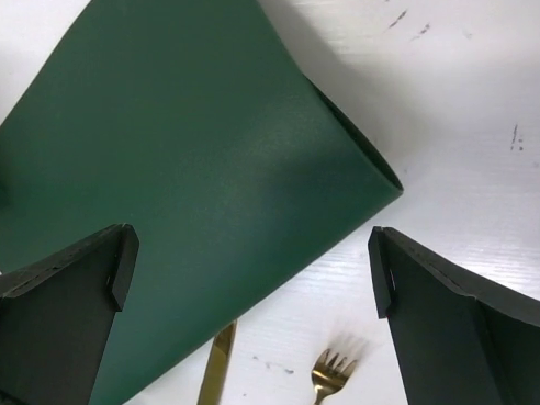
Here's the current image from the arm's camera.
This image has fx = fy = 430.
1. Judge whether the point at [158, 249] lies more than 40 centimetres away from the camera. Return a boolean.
false
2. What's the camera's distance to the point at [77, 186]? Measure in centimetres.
30.3 centimetres
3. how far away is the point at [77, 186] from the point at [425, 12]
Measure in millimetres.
248 millimetres
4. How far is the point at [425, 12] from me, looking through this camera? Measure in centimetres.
21.2 centimetres
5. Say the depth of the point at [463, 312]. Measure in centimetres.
8.4 centimetres
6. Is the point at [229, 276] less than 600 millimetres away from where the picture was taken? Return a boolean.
true
